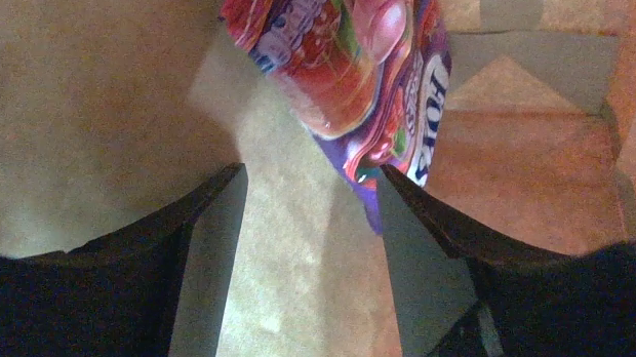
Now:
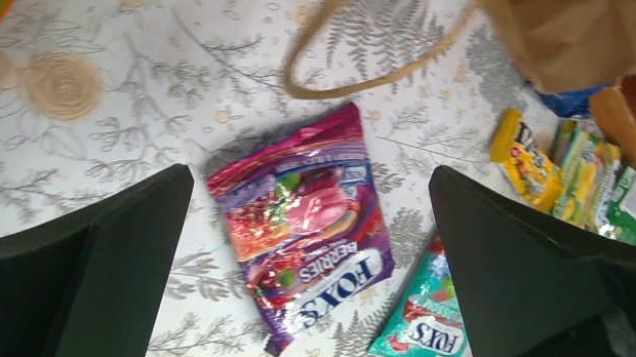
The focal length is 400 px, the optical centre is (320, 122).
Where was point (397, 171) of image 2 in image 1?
out of view
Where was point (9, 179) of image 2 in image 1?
out of view
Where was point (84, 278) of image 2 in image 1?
on the gripper
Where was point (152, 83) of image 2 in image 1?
out of view
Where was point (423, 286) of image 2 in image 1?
out of view
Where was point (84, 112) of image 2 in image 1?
out of view
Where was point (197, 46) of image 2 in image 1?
out of view
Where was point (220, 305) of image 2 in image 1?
out of view
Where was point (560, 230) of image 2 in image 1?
on the gripper
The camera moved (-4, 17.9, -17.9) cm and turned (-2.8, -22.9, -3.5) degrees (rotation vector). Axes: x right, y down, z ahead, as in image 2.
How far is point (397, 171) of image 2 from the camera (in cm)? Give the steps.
Match in image 1: out of view, so can't triangulate
Estimated depth ≈ 36.8 cm
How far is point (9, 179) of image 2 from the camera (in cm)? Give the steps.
Match in image 1: out of view, so can't triangulate
Estimated depth ≈ 22.1 cm
